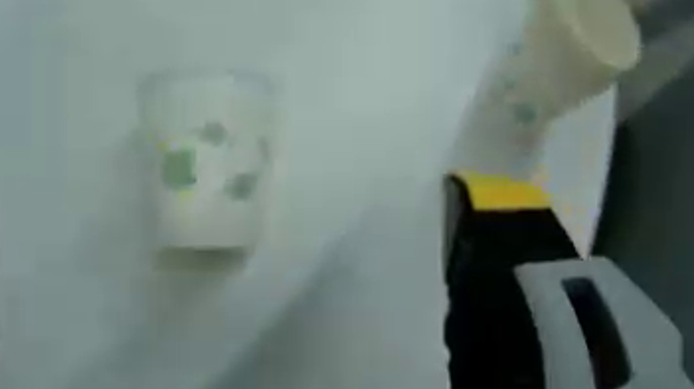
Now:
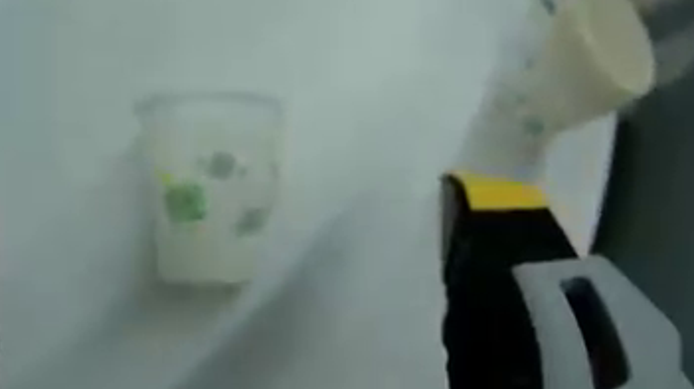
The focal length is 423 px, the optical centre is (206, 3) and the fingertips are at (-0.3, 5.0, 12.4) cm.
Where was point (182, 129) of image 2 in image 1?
[177, 106]
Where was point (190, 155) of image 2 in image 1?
[185, 130]
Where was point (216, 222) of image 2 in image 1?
[208, 193]
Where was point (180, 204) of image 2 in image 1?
[175, 175]
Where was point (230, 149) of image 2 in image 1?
[221, 122]
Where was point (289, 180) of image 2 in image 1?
[287, 177]
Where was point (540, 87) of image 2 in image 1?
[528, 72]
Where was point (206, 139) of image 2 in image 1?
[199, 114]
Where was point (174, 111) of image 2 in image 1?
[170, 89]
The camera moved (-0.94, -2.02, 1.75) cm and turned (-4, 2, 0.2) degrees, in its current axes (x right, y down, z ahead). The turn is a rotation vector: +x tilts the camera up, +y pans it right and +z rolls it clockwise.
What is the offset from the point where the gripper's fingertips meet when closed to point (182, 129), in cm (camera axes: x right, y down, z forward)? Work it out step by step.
Same point in image 1: (177, 106)
Lens distortion: small
Without the rotation = (177, 106) rotated by (4, -2, -0.2) degrees = (163, 76)
Parallax in y = 76 - 129 = -53 px
Pixels from centre = 76 - 3 = 73 px
Depth = (focal length · move down - pixels from centre · move ahead) / parallax = (423 · (-2.02) - 73 · 1.75) / (-53) = (-854.46 - 127.75) / (-53) = -982.21 / (-53) = 18.5 cm
Right of the camera ≈ -1.1 cm
Down from the camera ≈ 5.7 cm
From the fingertips = (right, down, depth) - fingertips = (-1.1, 5.7, 18.5) - (-0.3, 5.0, 12.4) = (-0.8, 0.7, 6.1) cm
Between the fingers? no
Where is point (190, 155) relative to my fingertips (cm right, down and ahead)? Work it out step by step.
Same point in image 1: (185, 130)
Lens distortion: small
Without the rotation = (185, 130) rotated by (4, -2, -0.2) degrees = (171, 99)
Parallax in y = 99 - 155 = -56 px
Pixels from centre = 99 - 3 = 96 px
Depth = (focal length · move down - pixels from centre · move ahead) / parallax = (423 · (-2.02) - 96 · 1.75) / (-56) = (-854.46 - 168) / (-56) = -1022.46 / (-56) = 18.3 cm
Right of the camera ≈ -0.7 cm
Down from the camera ≈ 6.8 cm
From the fingertips = (right, down, depth) - fingertips = (-0.7, 6.8, 18.3) - (-0.3, 5.0, 12.4) = (-0.4, 1.8, 5.9) cm
Between the fingers? no
